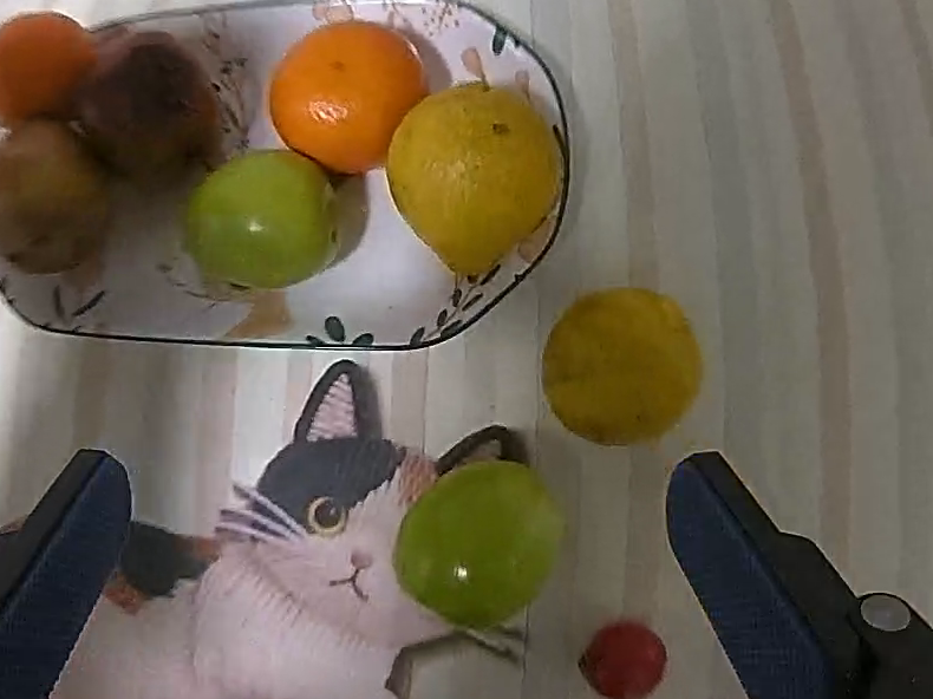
(1) How far away from the viewer does the small red fruit at x=627, y=657 sit? In inches, please. No need to be exact.
Solution: 9
(2) Depth of the dark red fruit at x=150, y=106 from the viewer? In inches, please. No need to be exact.
Solution: 11
(3) Between the yellow citrus at x=476, y=174 and the oval patterned plate at x=116, y=325, which is at greater depth?
Solution: oval patterned plate
(4) Roughly how far is the brown fruit at x=43, y=196 from the green apple at x=476, y=544 in the actual scene? In inches, please. No need to be exact.
Solution: 8
